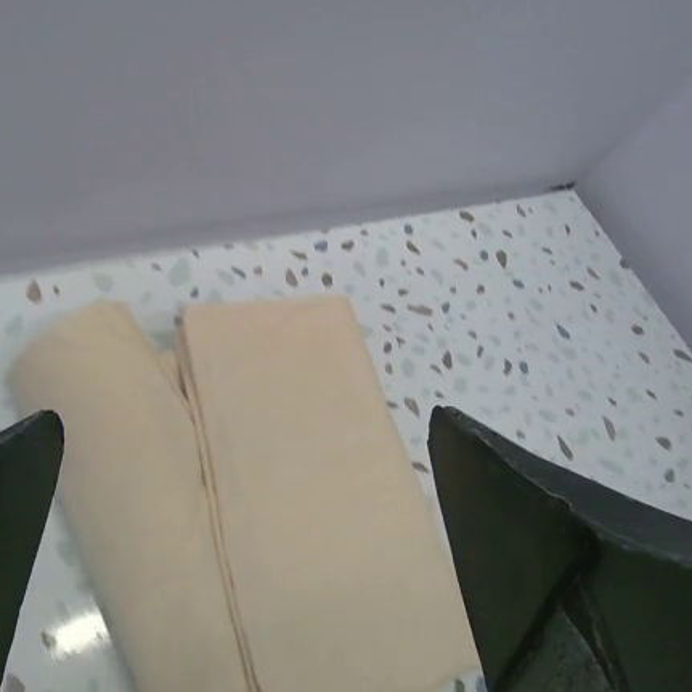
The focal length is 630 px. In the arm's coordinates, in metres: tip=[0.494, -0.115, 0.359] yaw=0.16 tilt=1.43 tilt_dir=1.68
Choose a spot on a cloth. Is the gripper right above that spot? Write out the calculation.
Cloth: pixel (264, 551)
Spot straight below the gripper: (102, 613)
Error right in the picture ≈ 0.101 m
Error up in the picture ≈ 0.039 m
Picture right, in the arm's axes = (cos(yaw), sin(yaw)) = (cos(0.16), sin(0.16)) = (0.987, 0.159)
Picture up, in the arm's axes = (-sin(yaw), cos(yaw)) = (-0.159, 0.987)
Move = error right × picture right + error up × picture up = 0.101 × (0.987, 0.159) + 0.039 × (-0.159, 0.987) = (0.093, 0.055) m
Target = tip + move = (0.494, -0.115) + (0.093, 0.055) = (0.587, -0.060) m
Length of the move = √(0.093² + 0.055²) = 0.108 m
Lined up (within 0.02 m)? 0.108 ≥ 0.02, so no
